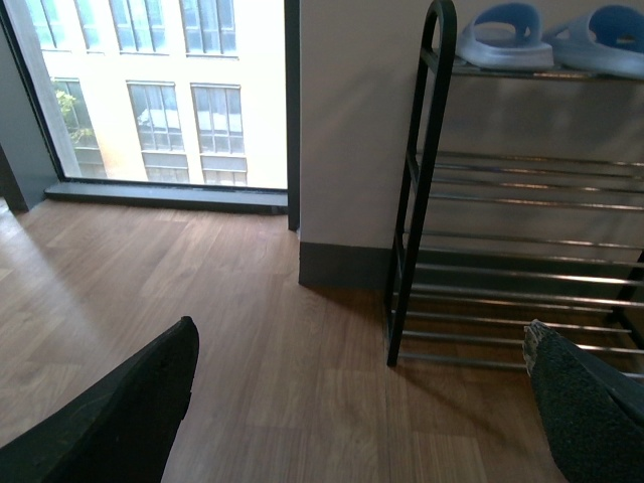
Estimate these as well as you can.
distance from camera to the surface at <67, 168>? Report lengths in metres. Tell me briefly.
1.38 metres from the camera.
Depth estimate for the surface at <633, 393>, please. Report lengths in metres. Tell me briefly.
Somewhere near 0.07 metres.
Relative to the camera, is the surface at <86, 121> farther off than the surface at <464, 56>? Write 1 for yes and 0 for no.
1
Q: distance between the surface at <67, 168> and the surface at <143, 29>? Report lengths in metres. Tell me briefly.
Roughly 0.55 metres in a straight line.
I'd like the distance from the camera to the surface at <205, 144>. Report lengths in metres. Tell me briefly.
The depth is 1.33 metres.
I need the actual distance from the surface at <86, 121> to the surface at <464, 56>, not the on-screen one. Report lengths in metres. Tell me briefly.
The distance is about 1.29 metres.
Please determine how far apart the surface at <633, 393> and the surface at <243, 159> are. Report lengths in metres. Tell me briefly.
1.35 metres or so.
